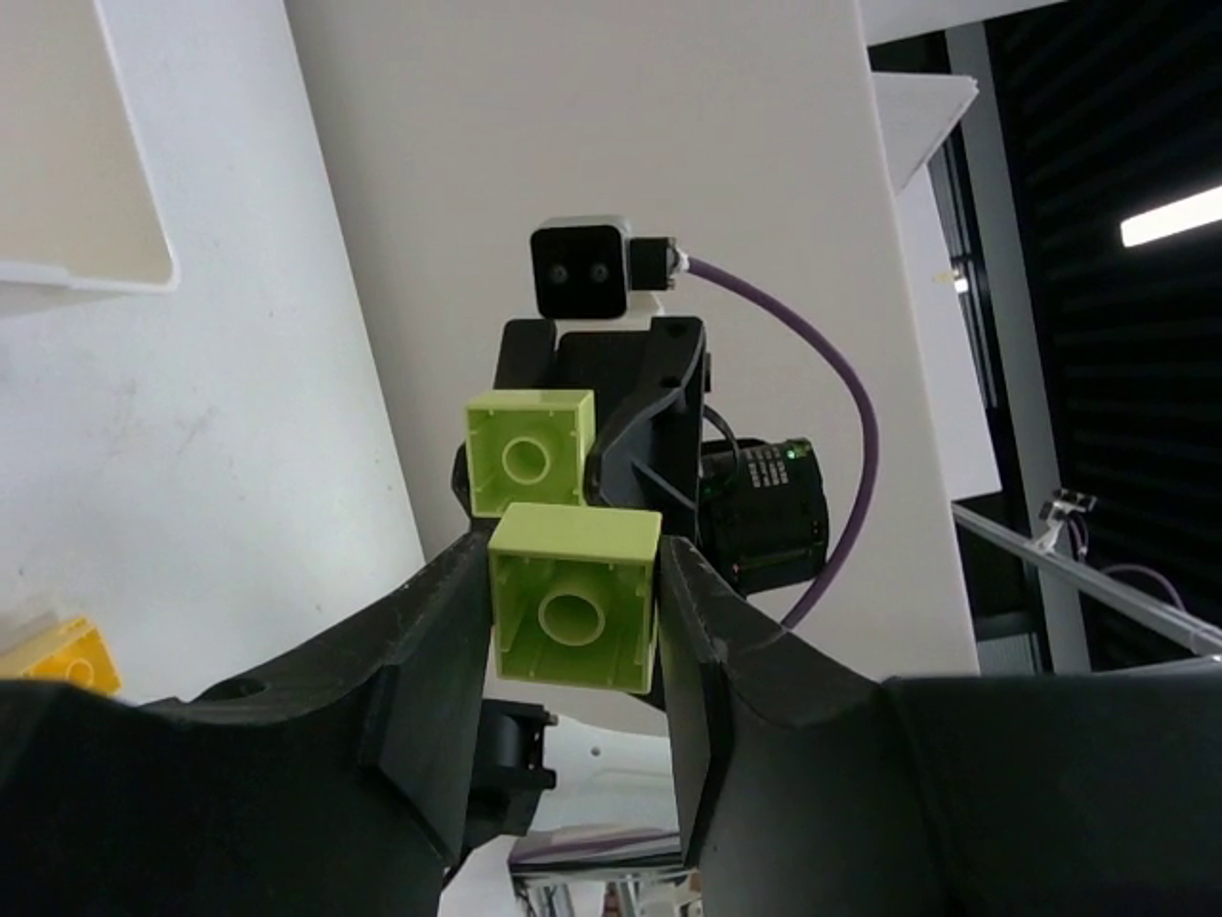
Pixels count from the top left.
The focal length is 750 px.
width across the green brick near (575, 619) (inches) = 1
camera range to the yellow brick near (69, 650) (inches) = 12
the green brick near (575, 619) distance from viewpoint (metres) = 0.14
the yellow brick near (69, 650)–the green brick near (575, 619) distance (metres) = 0.27
